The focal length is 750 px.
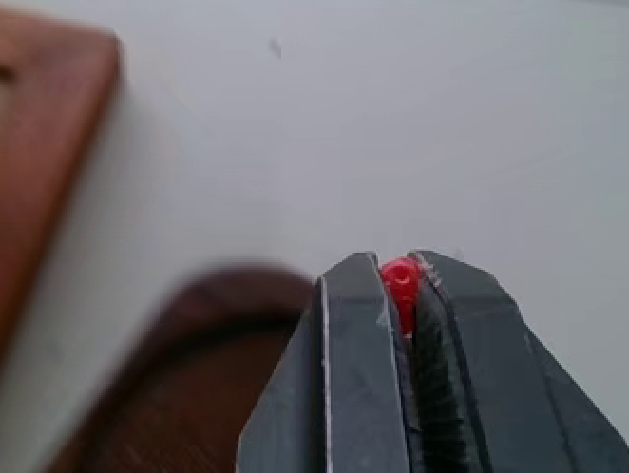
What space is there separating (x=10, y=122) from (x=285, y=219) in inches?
2.28

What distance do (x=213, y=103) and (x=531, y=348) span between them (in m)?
0.109

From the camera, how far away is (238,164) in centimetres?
15.7

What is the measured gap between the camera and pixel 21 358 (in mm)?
130

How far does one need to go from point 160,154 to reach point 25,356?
1.96 inches

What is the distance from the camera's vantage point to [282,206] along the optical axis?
0.154 metres

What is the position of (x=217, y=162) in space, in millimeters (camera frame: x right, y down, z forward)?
(-20, -16, 156)

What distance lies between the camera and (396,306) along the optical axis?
3.37 inches

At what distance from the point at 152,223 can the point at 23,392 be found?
4.0 centimetres

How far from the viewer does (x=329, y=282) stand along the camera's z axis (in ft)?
0.271

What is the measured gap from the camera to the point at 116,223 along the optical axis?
146 mm

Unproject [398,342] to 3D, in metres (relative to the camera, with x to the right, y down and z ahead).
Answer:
(0.008, 0.011, 0.075)

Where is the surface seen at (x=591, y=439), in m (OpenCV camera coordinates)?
(0.023, 0.017, 0.065)

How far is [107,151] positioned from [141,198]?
0.014 meters

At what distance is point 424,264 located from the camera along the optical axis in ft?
0.292

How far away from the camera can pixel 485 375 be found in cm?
6.8

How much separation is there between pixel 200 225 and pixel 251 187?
0.014 meters

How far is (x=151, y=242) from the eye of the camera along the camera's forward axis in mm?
145
